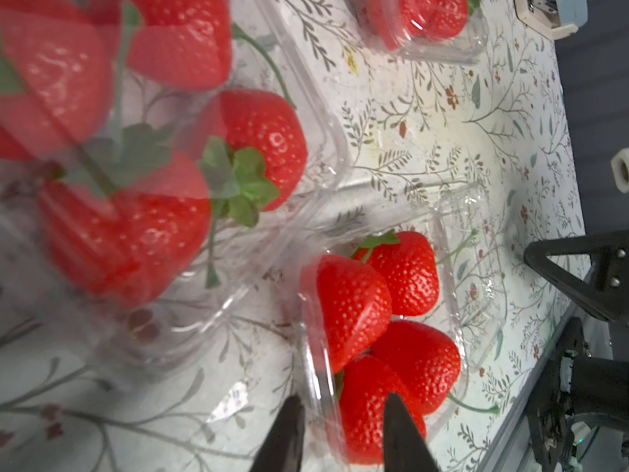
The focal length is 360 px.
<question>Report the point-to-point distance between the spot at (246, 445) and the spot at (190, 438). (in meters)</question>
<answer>0.023 m</answer>
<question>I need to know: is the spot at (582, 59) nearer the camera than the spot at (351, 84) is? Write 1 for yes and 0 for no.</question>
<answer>0</answer>
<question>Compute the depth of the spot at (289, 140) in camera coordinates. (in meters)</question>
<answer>0.112 m</answer>
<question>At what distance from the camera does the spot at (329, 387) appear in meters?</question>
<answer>0.132 m</answer>
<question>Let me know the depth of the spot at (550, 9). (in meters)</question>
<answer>0.394 m</answer>
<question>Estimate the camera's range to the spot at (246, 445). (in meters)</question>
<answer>0.142 m</answer>
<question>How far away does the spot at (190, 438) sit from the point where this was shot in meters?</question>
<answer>0.129 m</answer>
